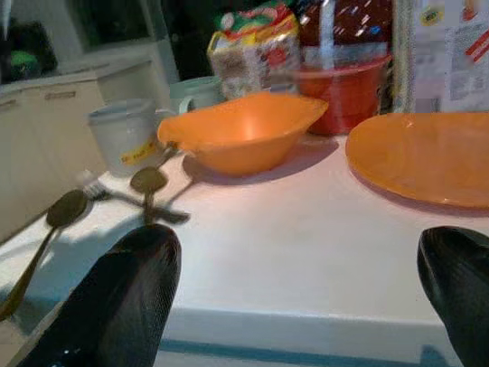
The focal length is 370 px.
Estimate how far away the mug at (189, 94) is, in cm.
49.8
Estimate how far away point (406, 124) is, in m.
0.428
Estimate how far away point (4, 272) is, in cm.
31.6
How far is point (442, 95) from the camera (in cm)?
43.2
